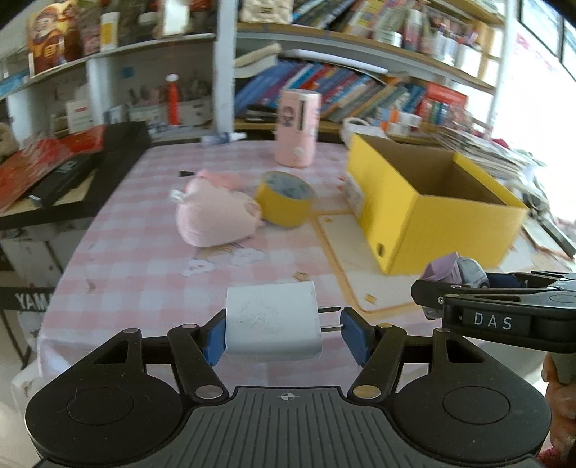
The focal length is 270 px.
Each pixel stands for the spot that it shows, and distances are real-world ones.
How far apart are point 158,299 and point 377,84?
0.84 meters

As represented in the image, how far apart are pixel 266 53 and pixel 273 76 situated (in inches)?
3.22

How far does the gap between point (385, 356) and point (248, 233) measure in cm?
28.6

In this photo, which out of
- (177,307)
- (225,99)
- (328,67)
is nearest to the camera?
(177,307)

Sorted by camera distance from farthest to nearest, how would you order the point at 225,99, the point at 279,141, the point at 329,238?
the point at 225,99 > the point at 279,141 > the point at 329,238

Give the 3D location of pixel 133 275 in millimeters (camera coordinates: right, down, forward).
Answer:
(-191, 33, 288)

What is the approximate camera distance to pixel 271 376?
0.24 metres

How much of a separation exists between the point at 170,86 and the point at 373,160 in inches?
21.57

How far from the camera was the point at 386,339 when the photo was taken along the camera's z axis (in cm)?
8.7

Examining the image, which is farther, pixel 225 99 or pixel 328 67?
pixel 328 67

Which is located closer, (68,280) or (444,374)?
(444,374)

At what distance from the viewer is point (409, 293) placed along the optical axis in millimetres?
306

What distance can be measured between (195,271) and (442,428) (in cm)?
30.1

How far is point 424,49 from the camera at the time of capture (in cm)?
58.5

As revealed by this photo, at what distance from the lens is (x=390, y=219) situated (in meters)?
0.31

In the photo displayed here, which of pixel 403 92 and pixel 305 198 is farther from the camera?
pixel 403 92

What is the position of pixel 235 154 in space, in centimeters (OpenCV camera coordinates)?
(-12.7, -21.9, 59.4)

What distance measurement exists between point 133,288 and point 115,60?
869mm

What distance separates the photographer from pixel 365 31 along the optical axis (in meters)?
0.58

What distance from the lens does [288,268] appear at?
1.061 feet

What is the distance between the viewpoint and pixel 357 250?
36.1cm

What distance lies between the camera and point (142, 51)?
2.156 ft

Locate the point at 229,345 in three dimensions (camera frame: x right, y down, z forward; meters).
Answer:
(-0.029, 0.046, 0.120)
